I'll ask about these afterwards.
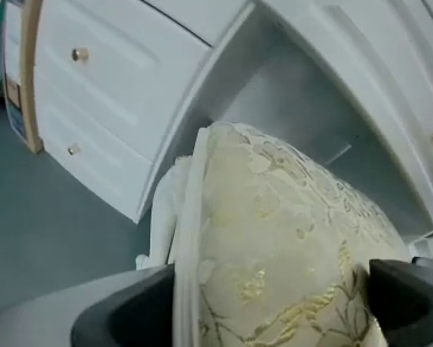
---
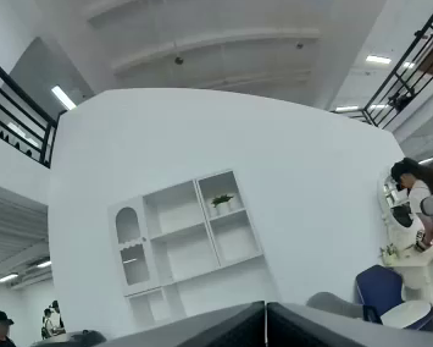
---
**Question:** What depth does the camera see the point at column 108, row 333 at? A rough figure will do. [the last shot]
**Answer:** Its depth is about 1.19 m.

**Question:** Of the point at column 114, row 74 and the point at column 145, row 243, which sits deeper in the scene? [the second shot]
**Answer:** Looks like the point at column 114, row 74.

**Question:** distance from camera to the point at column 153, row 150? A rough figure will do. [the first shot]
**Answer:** About 0.33 m from the camera.

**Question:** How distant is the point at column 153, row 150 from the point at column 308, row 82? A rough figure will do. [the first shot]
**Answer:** That's roughly 0.69 m.

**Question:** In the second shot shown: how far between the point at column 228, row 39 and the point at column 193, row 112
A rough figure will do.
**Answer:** Close to 3.31 m.

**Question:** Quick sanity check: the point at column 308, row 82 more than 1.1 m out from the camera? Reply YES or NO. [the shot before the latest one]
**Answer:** NO

